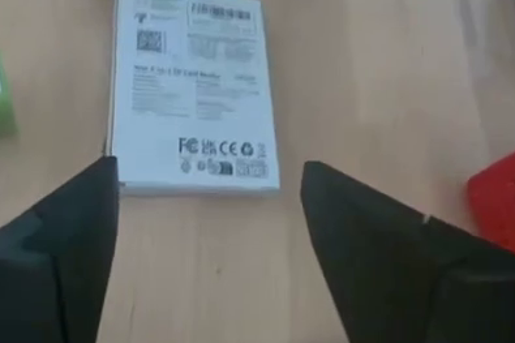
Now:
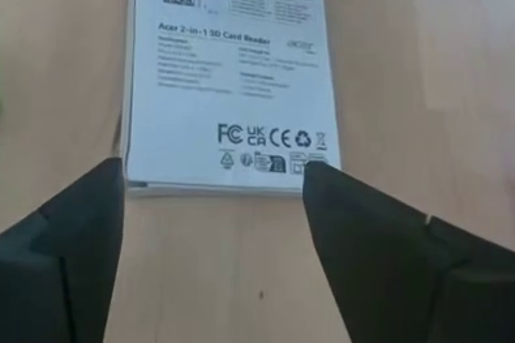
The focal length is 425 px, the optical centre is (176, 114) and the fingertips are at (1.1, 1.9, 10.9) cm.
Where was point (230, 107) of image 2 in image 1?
[188, 127]
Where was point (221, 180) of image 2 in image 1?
[181, 181]
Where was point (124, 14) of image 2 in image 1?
[109, 60]
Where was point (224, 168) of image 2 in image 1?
[184, 172]
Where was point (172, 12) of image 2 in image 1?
[144, 57]
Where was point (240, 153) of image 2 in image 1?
[196, 160]
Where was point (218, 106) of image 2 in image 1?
[178, 126]
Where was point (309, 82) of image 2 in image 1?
[252, 106]
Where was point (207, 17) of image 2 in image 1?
[171, 59]
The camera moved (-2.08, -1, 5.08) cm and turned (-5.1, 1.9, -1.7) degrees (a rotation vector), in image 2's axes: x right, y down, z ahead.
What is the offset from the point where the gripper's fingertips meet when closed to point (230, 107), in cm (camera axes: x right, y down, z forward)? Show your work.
Match in image 1: (188, 127)
Lens distortion: small
Corrected for the turn = (188, 127) rotated by (5.1, -1.9, 1.7) degrees = (174, 89)
Parallax in x = 174 − 230 = -56 px
Pixels from centre = 174 − 176 = -2 px
Depth = (focal length × move right − pixels from centre × move ahead) ÷ parallax = (425 × (-2.08) − (-2) × 5.08) ÷ (-56) = (-884 − (-10.16)) ÷ (-56) = -873.84 ÷ (-56) = 15.6 cm
Right of the camera = (x − centre x) × depth ÷ focal length = (230 − 176) × 15.6 ÷ 425 = 2.0 cm
Down from the camera = (y − centre y) × depth ÷ focal length = (107 − 114) × 15.6 ÷ 425 = -0.3 cm
From the fingertips = (right, down, depth) − fingertips = (2.0, -0.3, 15.6) − (1.1, 1.9, 10.9) = (0.9, -2.2, 4.7) cm
Between the fingers? no
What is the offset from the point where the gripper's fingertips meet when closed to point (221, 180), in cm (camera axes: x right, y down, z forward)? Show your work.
Match in image 1: (181, 181)
Lens distortion: small
Corrected for the turn = (181, 181) rotated by (5.1, -1.9, 1.7) degrees = (166, 143)
Parallax in x = 166 − 221 = -55 px
Pixels from centre = 166 − 176 = -10 px
Depth = (focal length × move right − pixels from centre × move ahead) ÷ parallax = (425 × (-2.08) − (-10) × 5.08) ÷ (-55) = (-884 − (-50.8)) ÷ (-55) = -833.2 ÷ (-55) = 15.1 cm
Right of the camera = (x − centre x) × depth ÷ focal length = (221 − 176) × 15.1 ÷ 425 = 1.6 cm
Down from the camera = (y − centre y) × depth ÷ focal length = (180 − 114) × 15.1 ÷ 425 = 2.3 cm
From the fingertips = (right, down, depth) − fingertips = (1.6, 2.3, 15.1) − (1.1, 1.9, 10.9) = (0.5, 0.4, 4.2) cm
Between the fingers? no
